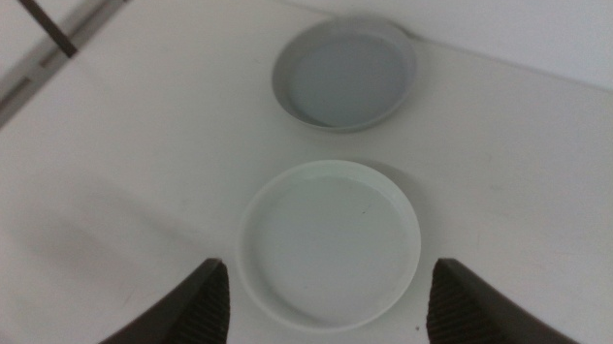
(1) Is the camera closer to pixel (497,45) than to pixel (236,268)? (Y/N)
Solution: N.
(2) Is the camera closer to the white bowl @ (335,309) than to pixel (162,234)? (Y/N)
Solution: Y.
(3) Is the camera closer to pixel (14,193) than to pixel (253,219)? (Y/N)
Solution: N.
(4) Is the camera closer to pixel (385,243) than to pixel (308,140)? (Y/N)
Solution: Y.
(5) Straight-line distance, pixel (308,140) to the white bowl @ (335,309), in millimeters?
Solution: Around 203 mm.
